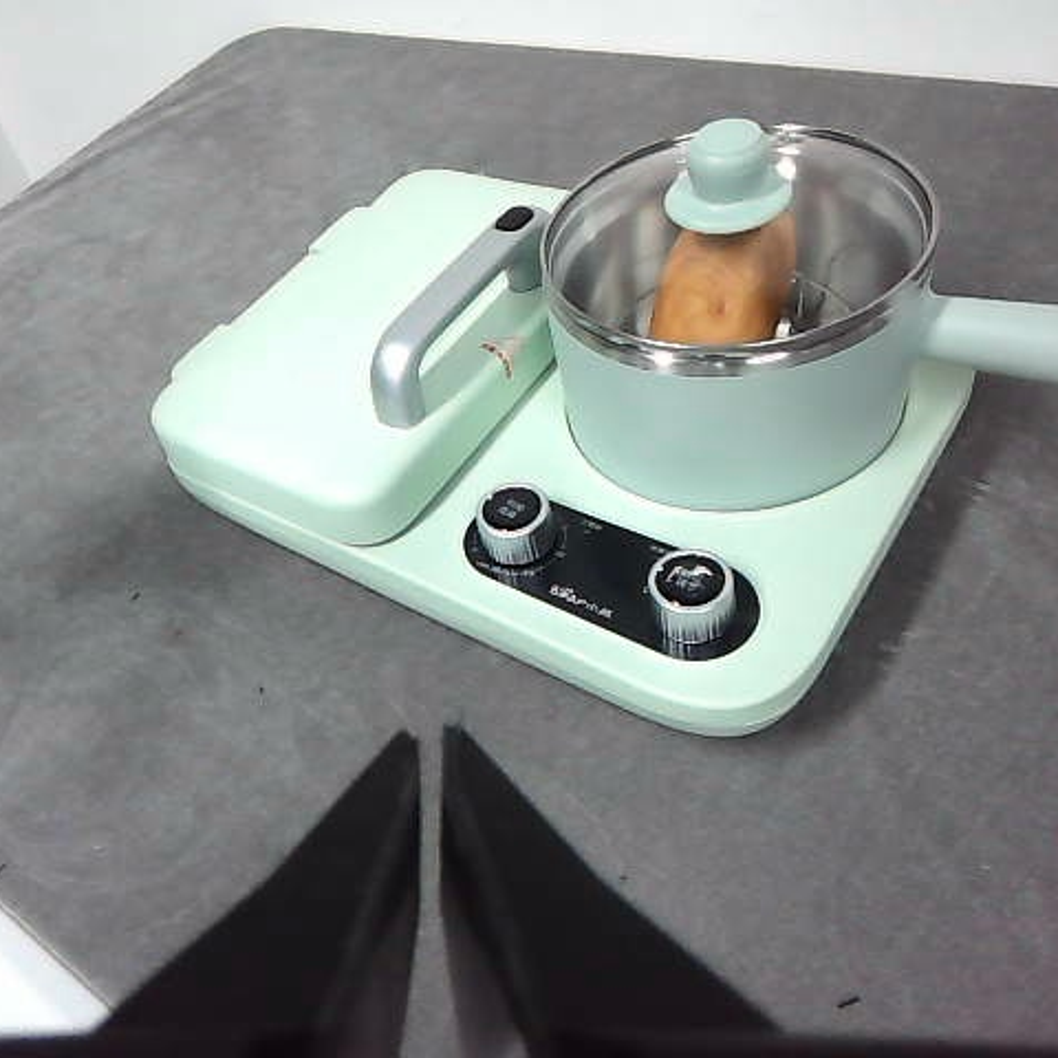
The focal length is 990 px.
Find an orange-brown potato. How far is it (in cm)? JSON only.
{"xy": [724, 287], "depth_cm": 40.7}
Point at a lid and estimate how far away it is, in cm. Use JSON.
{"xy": [263, 417], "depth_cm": 49.5}
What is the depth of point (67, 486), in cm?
63.6
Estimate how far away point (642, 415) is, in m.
0.408
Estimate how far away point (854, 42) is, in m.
0.742
